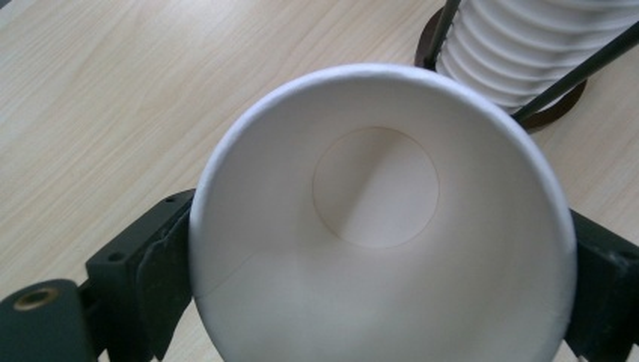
How far into the scene is the spot at pixel (130,68), counting from the camera?
(A) 0.139 m
(B) 0.242 m
B
What's the depth to the spot at pixel (555,59)?
(A) 0.145 m
(B) 0.204 m
(C) 0.286 m
A
The spot at pixel (525,85) is how far from the camera?
(A) 0.076 m
(B) 0.167 m
B
The spot at pixel (596,101) vs the spot at pixel (427,258), which is nearer the lens?
(A) the spot at pixel (427,258)
(B) the spot at pixel (596,101)
A
Which object lies further away from the lens, the spot at pixel (74,211) or the spot at pixel (255,201)?
(A) the spot at pixel (74,211)
(B) the spot at pixel (255,201)
A
How far is the spot at pixel (130,68) from the spot at pixel (555,59)?
(A) 0.162 m
(B) 0.266 m
(C) 0.439 m
B
